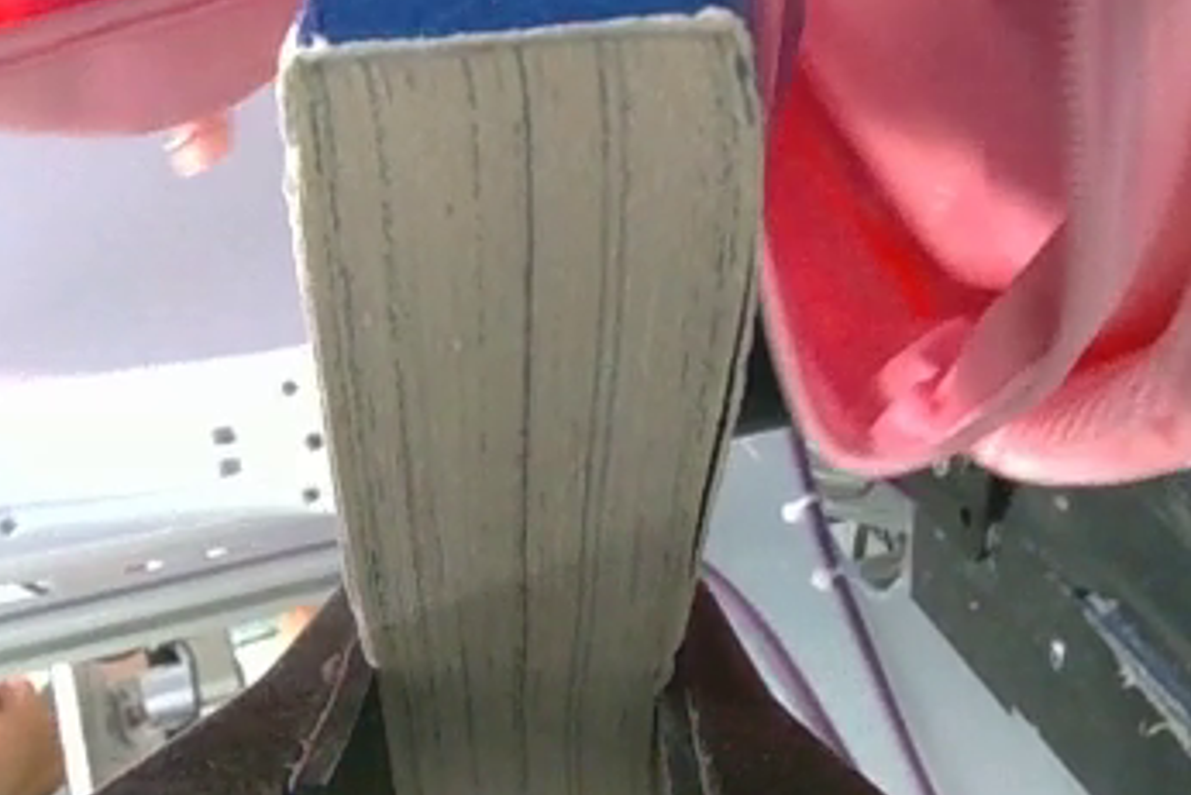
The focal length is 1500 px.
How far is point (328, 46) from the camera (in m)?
0.07
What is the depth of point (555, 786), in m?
0.12
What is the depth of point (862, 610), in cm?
56.3
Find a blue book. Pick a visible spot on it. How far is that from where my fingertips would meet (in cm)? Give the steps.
Where the fingertips would meet: at (540, 594), depth ≈ 14.9 cm
Blue book: at (535, 49), depth ≈ 7.4 cm
Forward = object depth - fingertip depth = 7.4 - 14.9 = -7.5 cm
Right of the fingertips ≈ 0.3 cm
Down from the fingertips ≈ -3.6 cm
Distance = sqrt(forward^2 + right^2 + down^2) = sqrt((-7.5)^2 + 0.3^2 + (-3.6)^2) = 8.3 cm
